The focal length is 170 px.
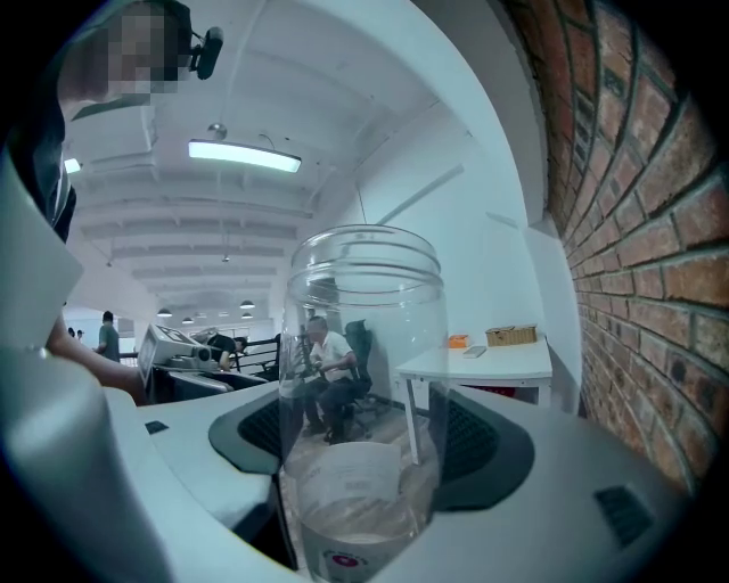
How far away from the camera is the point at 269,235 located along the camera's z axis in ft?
12.01

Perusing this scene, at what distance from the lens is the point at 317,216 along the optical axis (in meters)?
3.05

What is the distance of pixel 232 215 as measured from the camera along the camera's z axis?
2.83 m

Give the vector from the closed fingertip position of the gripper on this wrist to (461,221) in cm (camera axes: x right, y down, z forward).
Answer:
(75.0, -61.6, 106.4)

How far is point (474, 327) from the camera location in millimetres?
1150

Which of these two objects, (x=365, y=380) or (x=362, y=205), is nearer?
(x=365, y=380)

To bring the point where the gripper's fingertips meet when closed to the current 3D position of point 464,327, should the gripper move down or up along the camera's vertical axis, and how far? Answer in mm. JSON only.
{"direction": "down", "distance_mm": 203}

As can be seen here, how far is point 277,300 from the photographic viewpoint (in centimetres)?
502.4

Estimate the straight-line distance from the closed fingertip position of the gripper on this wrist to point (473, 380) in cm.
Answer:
78.8

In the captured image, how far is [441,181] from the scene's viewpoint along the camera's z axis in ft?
4.10

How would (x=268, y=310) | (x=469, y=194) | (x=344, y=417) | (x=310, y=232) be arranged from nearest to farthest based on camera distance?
(x=344, y=417) < (x=469, y=194) < (x=310, y=232) < (x=268, y=310)

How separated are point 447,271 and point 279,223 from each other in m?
3.78

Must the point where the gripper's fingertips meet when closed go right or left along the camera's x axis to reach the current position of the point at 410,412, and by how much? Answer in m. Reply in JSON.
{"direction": "right", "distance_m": 0.028}

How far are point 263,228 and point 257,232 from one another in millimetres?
170

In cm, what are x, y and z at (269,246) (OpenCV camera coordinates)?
(-278.3, -138.5, 451.2)

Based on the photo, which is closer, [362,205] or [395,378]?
[395,378]

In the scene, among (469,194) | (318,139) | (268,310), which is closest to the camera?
(469,194)

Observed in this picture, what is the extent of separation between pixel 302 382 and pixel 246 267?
19.223ft

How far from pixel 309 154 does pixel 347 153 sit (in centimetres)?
54.7

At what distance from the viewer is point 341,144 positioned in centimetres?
174.2

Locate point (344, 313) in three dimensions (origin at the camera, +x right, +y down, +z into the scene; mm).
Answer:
(-9, 8, 74)

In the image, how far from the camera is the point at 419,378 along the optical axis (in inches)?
2.88

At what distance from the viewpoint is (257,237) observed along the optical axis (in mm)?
3591

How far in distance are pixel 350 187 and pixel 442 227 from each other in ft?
5.08

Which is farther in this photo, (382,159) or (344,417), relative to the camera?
(382,159)

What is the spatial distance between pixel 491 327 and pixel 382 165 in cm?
196.0

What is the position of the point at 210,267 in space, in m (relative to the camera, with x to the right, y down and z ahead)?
(-4.444, -0.782, 3.908)
